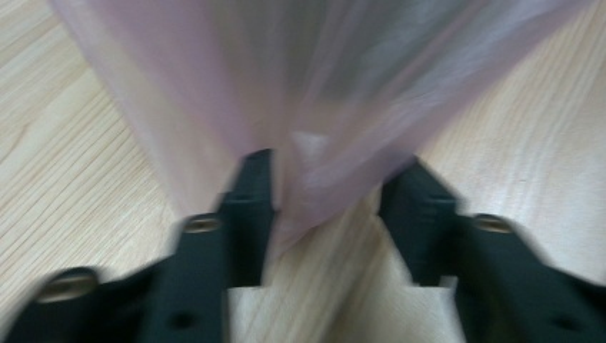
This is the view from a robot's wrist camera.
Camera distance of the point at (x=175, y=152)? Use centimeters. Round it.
13cm

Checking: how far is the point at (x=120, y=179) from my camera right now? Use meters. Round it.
0.14m

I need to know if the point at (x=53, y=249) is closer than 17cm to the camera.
Yes

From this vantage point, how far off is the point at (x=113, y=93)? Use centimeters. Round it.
16cm

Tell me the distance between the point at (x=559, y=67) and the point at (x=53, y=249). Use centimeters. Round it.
23cm

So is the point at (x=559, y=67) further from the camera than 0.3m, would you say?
No

